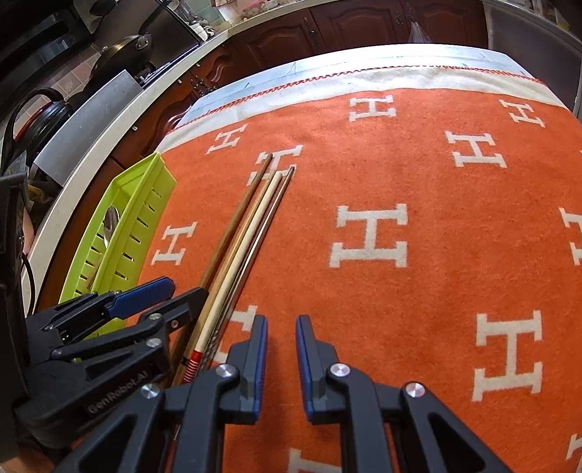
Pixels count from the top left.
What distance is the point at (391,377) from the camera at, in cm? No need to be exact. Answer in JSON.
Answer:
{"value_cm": 10}
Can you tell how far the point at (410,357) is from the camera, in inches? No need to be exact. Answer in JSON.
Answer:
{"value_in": 4}
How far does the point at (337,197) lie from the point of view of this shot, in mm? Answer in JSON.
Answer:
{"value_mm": 169}
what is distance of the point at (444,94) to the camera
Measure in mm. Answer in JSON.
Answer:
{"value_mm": 192}
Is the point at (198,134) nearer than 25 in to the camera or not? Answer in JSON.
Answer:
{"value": true}
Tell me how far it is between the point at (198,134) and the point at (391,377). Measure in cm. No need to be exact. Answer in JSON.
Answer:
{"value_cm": 38}
